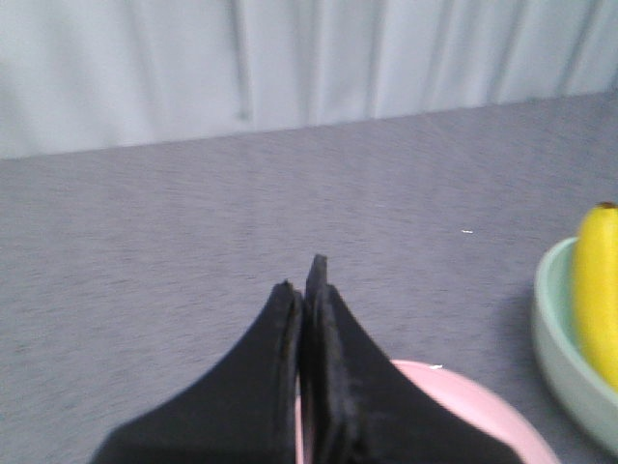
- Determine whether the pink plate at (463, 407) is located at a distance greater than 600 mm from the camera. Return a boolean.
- false
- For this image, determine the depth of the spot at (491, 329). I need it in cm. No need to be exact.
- 43 cm
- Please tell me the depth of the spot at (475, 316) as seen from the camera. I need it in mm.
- 442 mm
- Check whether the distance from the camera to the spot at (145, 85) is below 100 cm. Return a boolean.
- true
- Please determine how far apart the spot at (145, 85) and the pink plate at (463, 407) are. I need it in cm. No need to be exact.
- 50 cm
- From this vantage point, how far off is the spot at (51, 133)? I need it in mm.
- 606 mm
